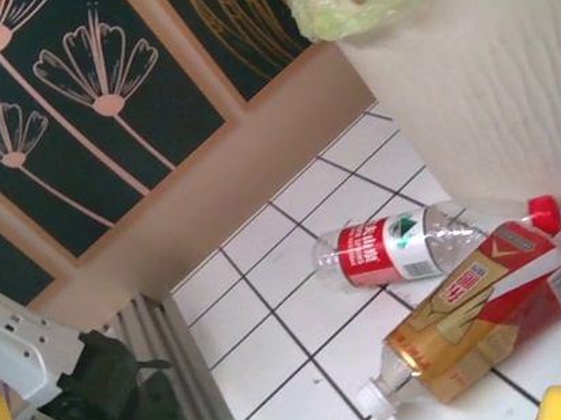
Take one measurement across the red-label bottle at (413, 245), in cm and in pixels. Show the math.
Physical size: about 22.2 cm
Opposite edges: (316, 271), (558, 208)
Apparent size = sqrt((558 - 316)^2 + (271 - 208)^2) = 250 px
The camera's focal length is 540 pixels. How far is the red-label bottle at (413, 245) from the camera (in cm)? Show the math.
Distance = focal length * physical size / apparent size = 540 * 22.2 / 250 = 48.0 cm
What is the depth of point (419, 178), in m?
0.62
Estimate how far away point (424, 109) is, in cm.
43.9
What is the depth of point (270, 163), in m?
0.86
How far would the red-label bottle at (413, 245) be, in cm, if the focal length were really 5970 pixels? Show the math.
Distance = focal length * physical size / apparent size = 5970 * 22.2 / 250 = 530.1 cm
